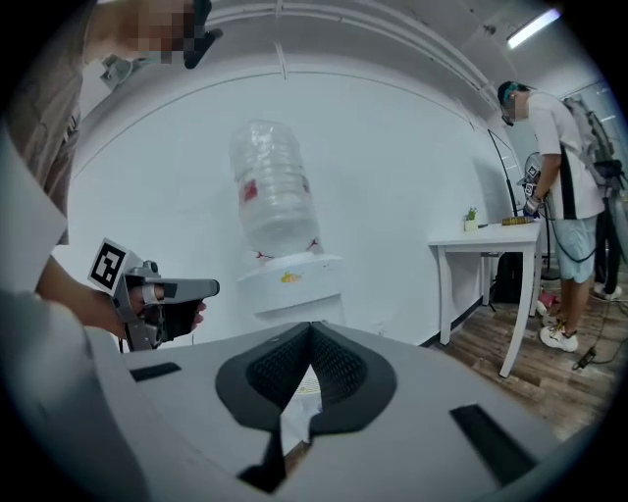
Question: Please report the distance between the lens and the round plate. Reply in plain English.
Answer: I don't see the round plate anywhere in the frame.

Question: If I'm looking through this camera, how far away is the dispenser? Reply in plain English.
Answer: It's roughly 0.368 m from the lens.

